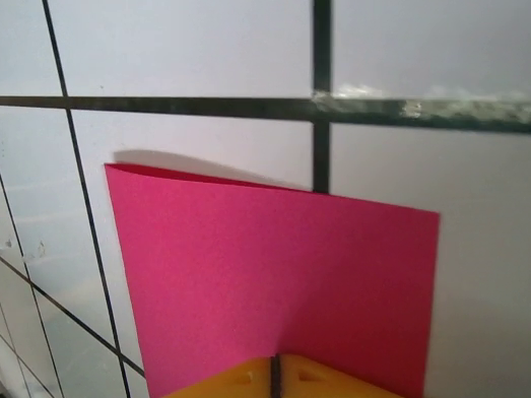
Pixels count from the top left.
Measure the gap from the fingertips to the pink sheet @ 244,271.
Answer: Approx. 2.6 centimetres
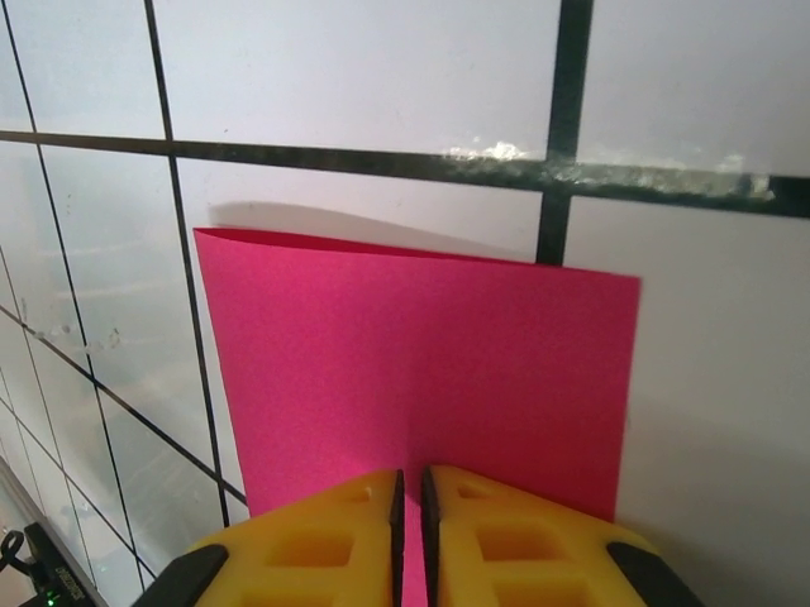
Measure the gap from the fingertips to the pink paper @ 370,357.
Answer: Approx. 2.7 centimetres
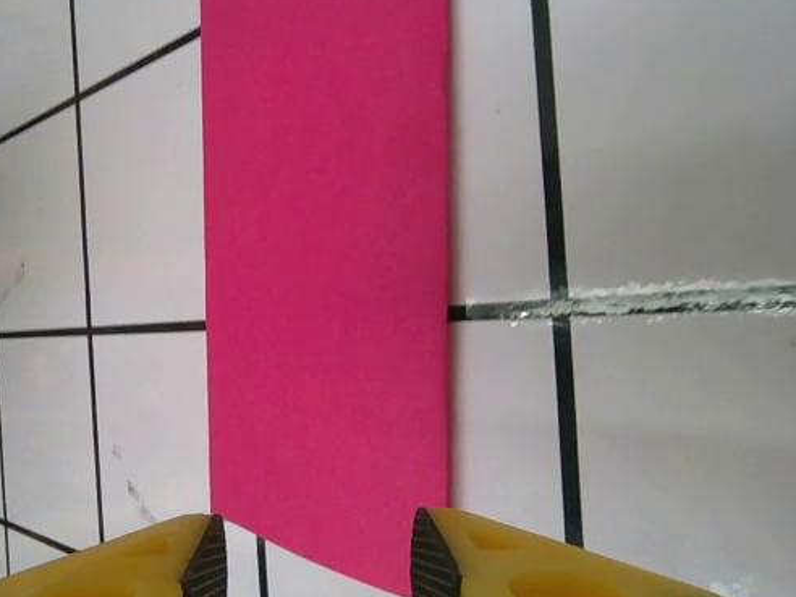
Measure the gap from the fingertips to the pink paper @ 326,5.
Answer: Approx. 14.7 centimetres
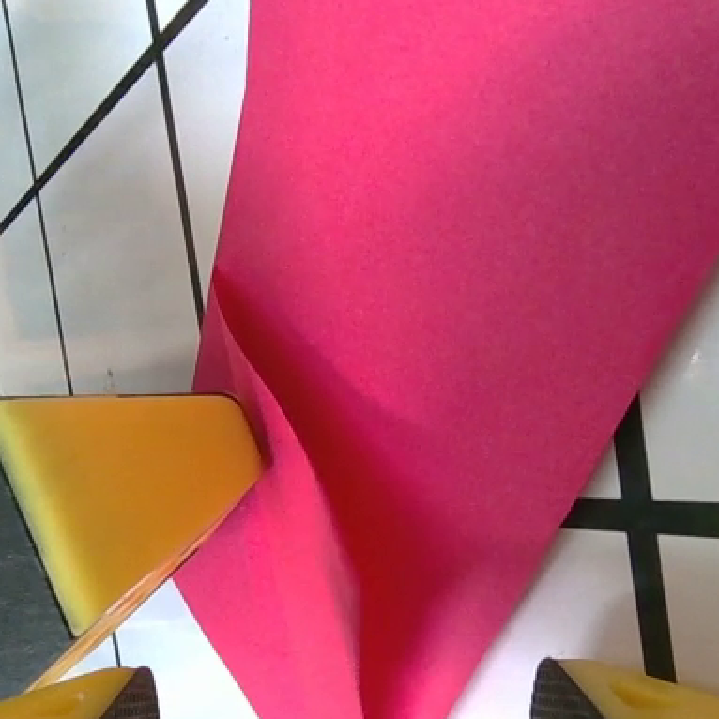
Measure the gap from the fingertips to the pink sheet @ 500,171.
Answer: Approx. 7.0 centimetres
